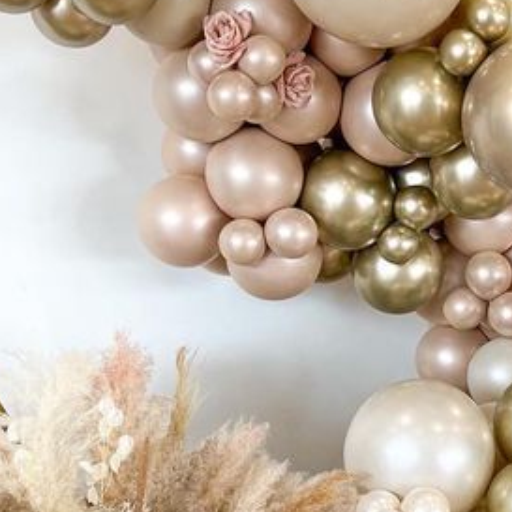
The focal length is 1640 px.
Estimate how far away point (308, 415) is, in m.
4.906
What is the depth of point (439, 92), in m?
3.841
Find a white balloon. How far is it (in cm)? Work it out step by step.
Position in the image: (422, 443)
Endpoints: (351, 422), (492, 462)
Apparent size = √((492 - 351)² + (462 - 422)²) = 147 px
Actual size ≈ 35.4 cm
Depth = focal length × actual size / apparent size = 1640 × 35.4 / 147 = 394.9 cm
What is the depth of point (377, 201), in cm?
401.8
